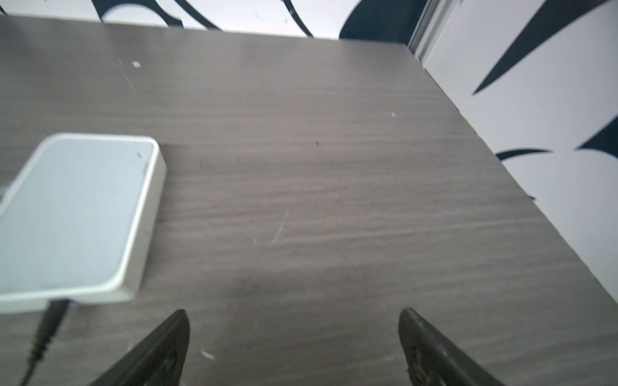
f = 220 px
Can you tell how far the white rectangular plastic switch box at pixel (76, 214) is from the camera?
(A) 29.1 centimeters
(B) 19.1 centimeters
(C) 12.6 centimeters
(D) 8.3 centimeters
C
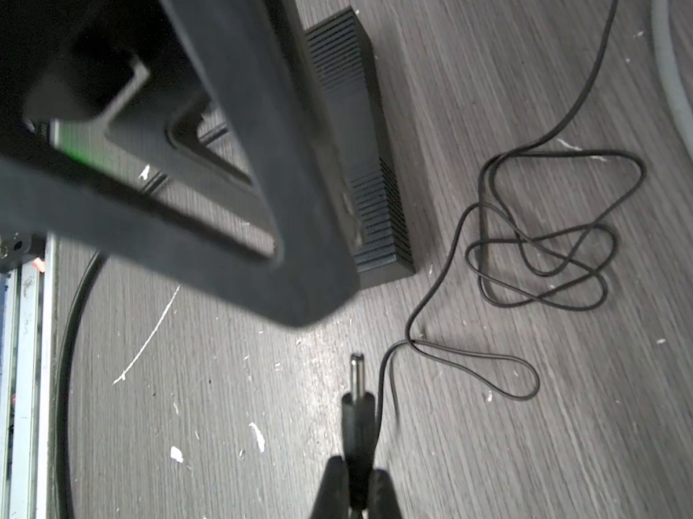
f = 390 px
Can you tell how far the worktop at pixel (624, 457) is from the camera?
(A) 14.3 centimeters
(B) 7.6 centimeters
A
